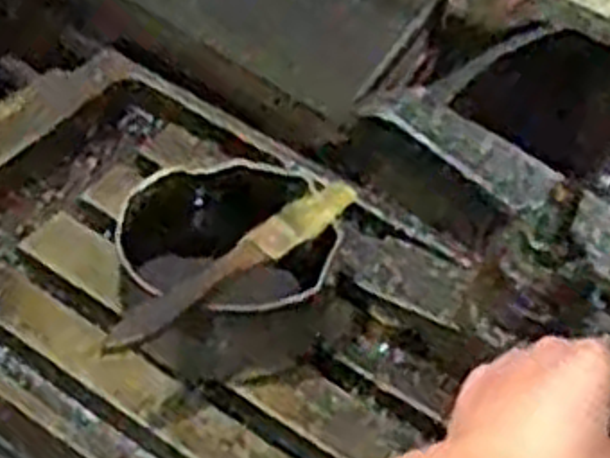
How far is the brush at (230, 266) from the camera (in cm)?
57.0
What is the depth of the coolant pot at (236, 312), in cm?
59.7
